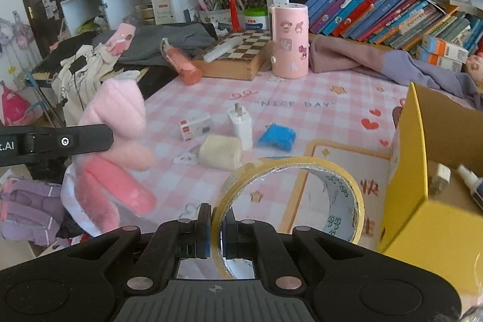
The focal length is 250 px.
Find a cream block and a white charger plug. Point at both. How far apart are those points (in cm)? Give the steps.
Cream block: at (220, 156), depth ≈ 33.8 cm
White charger plug: at (240, 127), depth ≈ 34.7 cm
Difference across the image ≈ 4.8 cm
Depth difference = 34.7 − 33.8 = 0.9 cm
Total distance = √(difference across the image² + depth difference²) = √(4.8² + 0.9²) = 4.9 cm
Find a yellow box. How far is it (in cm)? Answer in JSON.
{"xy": [425, 191], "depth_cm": 13.5}
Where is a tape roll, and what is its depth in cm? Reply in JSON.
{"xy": [293, 198], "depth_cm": 29.4}
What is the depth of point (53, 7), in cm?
145.8
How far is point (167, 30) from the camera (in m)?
0.725
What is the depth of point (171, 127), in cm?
44.6
